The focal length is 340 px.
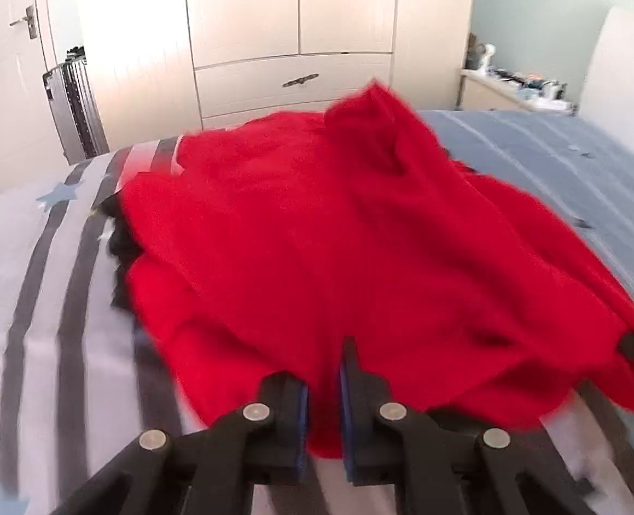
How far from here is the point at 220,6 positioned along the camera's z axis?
2.822ft

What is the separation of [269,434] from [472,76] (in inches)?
60.73

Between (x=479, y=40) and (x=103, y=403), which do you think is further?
(x=479, y=40)

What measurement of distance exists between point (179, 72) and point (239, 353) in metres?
1.157

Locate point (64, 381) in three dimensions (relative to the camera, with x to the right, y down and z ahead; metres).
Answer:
(-0.261, 0.129, 0.258)

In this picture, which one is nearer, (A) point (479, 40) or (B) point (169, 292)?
(B) point (169, 292)

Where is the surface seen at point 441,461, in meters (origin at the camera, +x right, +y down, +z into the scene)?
(0.027, 0.044, 0.059)

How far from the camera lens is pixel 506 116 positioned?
2.521 ft

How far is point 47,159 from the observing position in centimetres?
140.2

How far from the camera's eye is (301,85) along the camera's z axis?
115.3 cm

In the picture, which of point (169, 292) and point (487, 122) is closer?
point (169, 292)

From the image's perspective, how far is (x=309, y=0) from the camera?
92.8cm

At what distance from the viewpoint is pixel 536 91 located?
97.7cm

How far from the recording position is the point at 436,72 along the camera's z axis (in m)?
1.256

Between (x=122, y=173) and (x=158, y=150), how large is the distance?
0.299 feet

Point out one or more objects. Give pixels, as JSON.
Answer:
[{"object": "bed", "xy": [4, 315]}]

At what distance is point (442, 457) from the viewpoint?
6.0 centimetres

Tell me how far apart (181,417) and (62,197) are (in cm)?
49.7
